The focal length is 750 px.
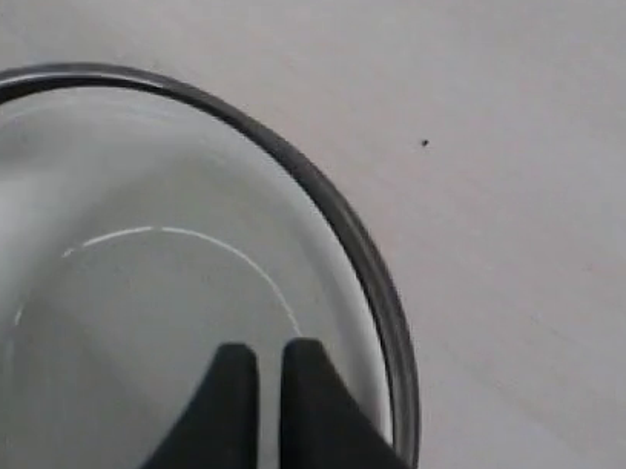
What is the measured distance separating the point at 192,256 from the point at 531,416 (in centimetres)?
10.3

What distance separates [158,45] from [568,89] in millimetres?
126

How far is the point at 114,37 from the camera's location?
0.795ft

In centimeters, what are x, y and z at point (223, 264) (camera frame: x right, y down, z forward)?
(-2.6, 0.9, 21.7)

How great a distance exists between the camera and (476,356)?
216 millimetres

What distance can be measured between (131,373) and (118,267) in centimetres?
3.1

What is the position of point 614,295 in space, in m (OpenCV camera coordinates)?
(0.081, 0.016, 0.212)

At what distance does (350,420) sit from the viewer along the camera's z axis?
0.305 ft

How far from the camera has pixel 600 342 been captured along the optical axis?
0.692 ft

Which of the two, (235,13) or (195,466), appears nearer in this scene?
(195,466)

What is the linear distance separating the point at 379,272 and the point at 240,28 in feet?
0.289

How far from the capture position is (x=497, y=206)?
21.8cm

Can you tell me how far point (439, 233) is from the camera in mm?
220

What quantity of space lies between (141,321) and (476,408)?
0.097m

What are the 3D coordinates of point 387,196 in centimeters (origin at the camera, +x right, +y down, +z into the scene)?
(2.2, -1.1, 22.4)

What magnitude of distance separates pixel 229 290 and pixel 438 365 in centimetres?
6.2

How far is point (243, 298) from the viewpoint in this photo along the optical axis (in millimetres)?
216

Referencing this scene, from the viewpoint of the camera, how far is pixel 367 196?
22.5 cm

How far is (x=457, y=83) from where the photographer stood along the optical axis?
8.79 inches
